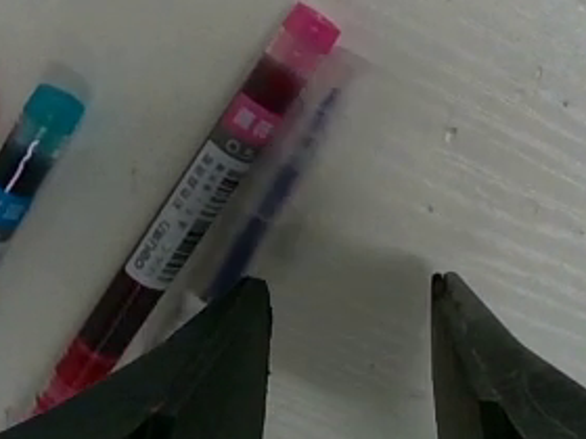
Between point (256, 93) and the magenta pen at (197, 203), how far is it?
Approximately 2.3 centimeters.

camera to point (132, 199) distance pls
About 15.9 centimeters from the camera.

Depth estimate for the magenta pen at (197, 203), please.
I'd estimate 15.1 centimeters.

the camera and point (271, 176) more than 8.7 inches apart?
no

